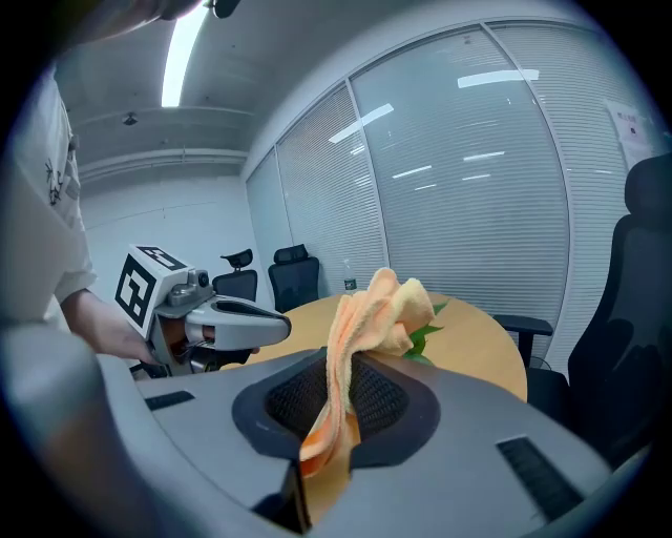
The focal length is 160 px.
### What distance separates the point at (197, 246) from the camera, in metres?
2.02

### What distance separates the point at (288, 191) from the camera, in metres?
1.59

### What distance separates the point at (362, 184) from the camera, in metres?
1.03

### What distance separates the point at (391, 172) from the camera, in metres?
0.89

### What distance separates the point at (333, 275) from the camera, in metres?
1.45

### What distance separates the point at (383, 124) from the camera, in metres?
0.81

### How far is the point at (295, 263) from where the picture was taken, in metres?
1.51

